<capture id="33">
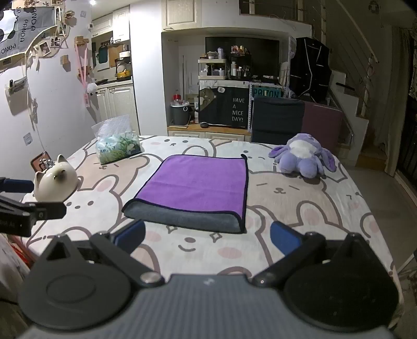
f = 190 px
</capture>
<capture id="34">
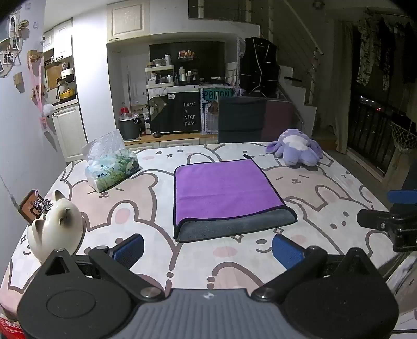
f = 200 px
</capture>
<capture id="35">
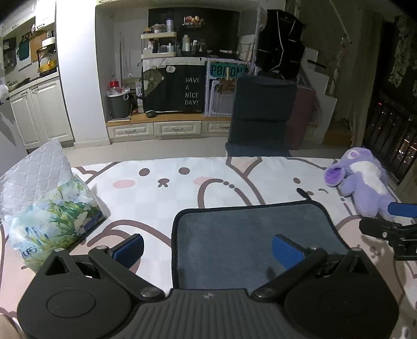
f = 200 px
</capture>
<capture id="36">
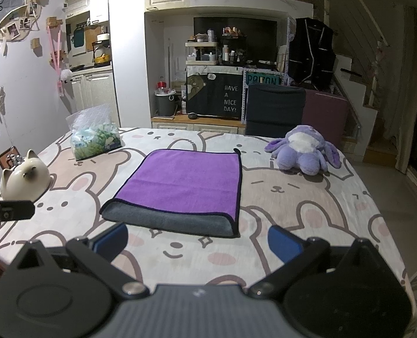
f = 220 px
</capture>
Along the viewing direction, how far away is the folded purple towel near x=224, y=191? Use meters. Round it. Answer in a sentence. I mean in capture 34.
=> That's 0.6 m.
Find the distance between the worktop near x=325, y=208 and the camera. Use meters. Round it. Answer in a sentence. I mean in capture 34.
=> It's 0.5 m away.
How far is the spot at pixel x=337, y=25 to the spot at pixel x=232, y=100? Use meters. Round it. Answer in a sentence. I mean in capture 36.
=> My estimate is 1.5 m.
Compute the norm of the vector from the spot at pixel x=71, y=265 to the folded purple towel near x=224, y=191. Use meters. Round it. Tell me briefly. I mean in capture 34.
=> About 0.5 m apart.
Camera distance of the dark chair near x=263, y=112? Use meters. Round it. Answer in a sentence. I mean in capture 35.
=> It's roughly 1.0 m from the lens.
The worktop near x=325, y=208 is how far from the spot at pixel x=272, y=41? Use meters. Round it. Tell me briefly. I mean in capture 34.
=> Roughly 2.2 m.
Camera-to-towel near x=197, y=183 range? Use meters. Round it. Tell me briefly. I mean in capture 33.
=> Looks like 0.6 m.
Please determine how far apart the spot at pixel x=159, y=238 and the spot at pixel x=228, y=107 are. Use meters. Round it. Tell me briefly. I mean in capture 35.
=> ~1.8 m
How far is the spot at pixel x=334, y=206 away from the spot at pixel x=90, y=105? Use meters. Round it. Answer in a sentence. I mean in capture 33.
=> My estimate is 1.5 m.
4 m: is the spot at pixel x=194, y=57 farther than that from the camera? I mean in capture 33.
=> No.
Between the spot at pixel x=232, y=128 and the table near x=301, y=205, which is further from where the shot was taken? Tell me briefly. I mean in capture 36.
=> Probably the spot at pixel x=232, y=128.
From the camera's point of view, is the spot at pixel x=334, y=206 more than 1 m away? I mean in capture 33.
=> No.
